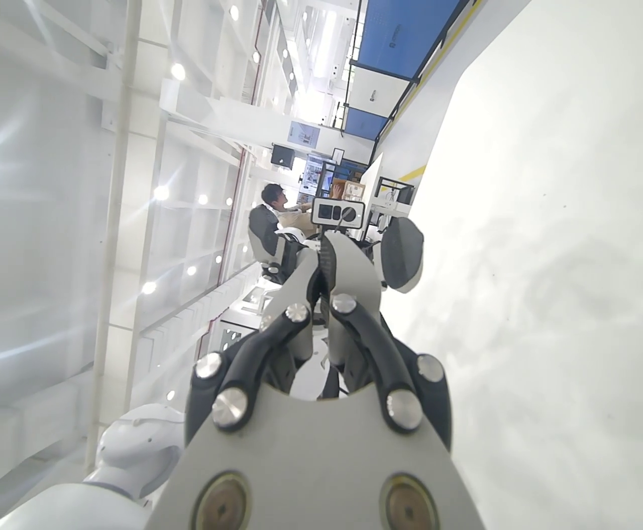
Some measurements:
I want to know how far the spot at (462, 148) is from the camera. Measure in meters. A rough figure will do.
The spot at (462, 148) sits about 0.4 m away.

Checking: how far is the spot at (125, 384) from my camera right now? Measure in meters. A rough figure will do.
The camera is 3.5 m from the spot at (125, 384).

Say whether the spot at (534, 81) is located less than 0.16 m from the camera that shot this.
no

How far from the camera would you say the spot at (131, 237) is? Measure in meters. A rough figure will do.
It's 3.3 m away.

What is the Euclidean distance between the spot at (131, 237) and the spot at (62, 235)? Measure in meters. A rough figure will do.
0.7 m or so.

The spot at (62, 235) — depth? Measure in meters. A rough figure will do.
Close to 2.9 m.

